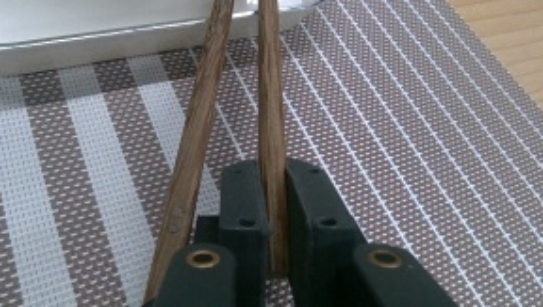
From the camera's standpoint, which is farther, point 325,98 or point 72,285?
point 325,98

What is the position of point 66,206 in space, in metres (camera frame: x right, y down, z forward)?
(-0.055, 0.014, 0.104)

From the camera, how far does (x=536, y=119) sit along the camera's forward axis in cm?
18.7

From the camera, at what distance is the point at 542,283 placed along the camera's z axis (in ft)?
0.462

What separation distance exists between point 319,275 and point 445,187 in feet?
0.295

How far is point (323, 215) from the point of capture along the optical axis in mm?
80

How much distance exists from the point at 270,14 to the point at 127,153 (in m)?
0.059

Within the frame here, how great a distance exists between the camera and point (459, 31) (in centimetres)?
20.5

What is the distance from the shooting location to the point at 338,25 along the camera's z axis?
0.591ft

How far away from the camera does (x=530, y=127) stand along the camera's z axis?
0.183m

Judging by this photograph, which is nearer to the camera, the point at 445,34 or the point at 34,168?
the point at 34,168

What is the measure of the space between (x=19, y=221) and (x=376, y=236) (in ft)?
0.335

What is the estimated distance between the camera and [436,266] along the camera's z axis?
0.431 feet

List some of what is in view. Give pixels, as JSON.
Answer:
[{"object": "white square plate", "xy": [17, 38]}]

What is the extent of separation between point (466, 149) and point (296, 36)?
7.8 centimetres

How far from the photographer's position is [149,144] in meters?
0.122

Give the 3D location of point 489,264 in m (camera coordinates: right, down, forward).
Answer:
(0.070, 0.036, 0.138)
